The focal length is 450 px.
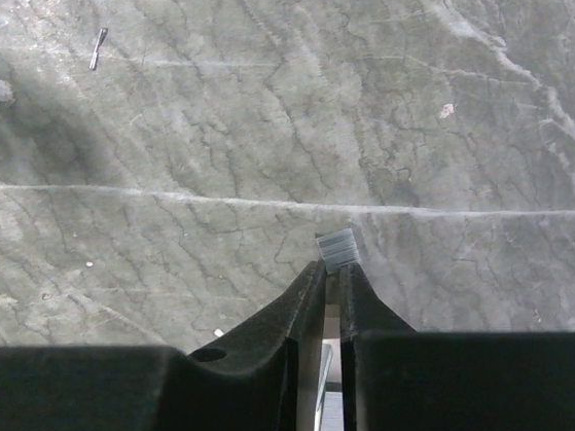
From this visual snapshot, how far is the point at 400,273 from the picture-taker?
0.504 feet

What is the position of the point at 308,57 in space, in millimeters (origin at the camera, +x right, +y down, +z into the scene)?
(7, -47, 134)

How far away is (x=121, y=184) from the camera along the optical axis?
14.6cm

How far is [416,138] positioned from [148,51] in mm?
84

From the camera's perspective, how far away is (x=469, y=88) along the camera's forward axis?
0.443ft

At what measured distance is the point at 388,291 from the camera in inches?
6.14

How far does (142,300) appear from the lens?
0.518ft

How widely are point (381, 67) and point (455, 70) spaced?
0.024m

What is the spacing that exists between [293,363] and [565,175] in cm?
12.4

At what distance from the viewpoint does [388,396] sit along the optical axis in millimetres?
30

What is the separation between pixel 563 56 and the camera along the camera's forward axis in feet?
0.430

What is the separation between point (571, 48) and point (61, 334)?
19.3cm

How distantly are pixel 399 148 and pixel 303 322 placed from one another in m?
0.072

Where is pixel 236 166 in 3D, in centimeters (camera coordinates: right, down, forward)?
(-1.6, -1.6, 14.4)

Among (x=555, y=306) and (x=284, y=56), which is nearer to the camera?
(x=284, y=56)

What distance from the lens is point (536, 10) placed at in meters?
0.128

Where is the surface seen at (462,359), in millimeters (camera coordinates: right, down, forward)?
(13, 11, 31)

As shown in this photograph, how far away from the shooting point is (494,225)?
0.148 metres

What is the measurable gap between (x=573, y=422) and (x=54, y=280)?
6.28 inches

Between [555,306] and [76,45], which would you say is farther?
[555,306]
